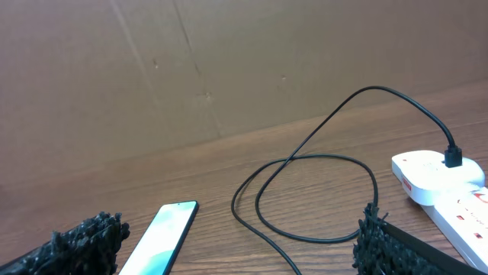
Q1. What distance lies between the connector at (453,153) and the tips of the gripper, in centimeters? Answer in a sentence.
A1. The distance from the fingertips to the connector at (453,153) is 27.6 centimeters.

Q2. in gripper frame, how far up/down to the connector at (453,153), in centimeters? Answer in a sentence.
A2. The up/down offset of the connector at (453,153) from the tool axis, in the gripper's own frame, is 5.3 centimeters down.

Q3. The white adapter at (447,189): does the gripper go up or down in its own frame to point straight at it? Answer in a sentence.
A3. In the end effector's frame, pointing straight at the white adapter at (447,189) requires the gripper to move down.

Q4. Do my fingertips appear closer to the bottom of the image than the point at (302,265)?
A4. No.

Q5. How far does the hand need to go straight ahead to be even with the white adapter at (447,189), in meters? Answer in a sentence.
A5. The approach-axis offset between the TCP and the white adapter at (447,189) is 0.140 meters.

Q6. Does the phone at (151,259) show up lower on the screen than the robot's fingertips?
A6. Yes.

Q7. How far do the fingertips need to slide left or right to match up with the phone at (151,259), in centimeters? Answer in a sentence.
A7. Seen from the wrist camera, the phone at (151,259) is offset from the fingertips by 12.7 centimeters left.

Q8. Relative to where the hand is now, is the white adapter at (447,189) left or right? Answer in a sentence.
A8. Relative to the gripper, the white adapter at (447,189) is on the right.

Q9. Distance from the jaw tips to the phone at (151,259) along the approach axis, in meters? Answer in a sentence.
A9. The approach-axis offset between the TCP and the phone at (151,259) is 0.167 meters.

